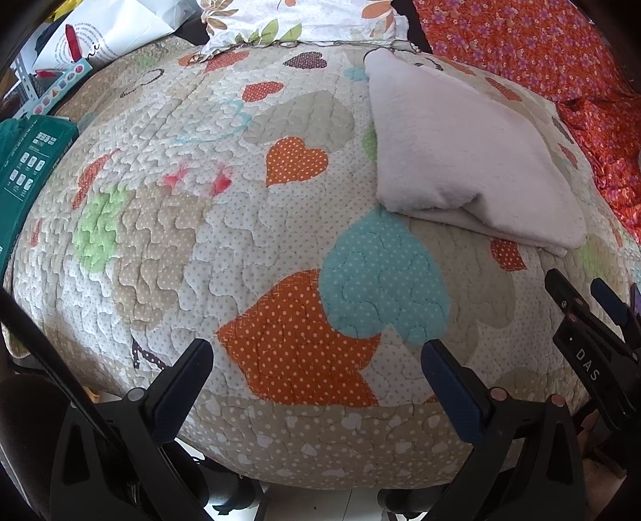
- 100 mm: is the garment at pixel (460, 160) farther than that from the camera?
= yep
- Pick the farther one: pixel (242, 155) or pixel (246, 281).
= pixel (242, 155)
- Of pixel (170, 95) and pixel (154, 259), which sits deeper in the scene?
= pixel (170, 95)
- Is it the case that pixel (271, 114) lies farther from the camera than pixel (166, 82)?
= nope
- What is the direct line distance between pixel (246, 281) and the garment at pixel (460, 160)? (in millimetres)
= 163
- How far from the camera would you say pixel (355, 257) is? (in millimetres)
= 153
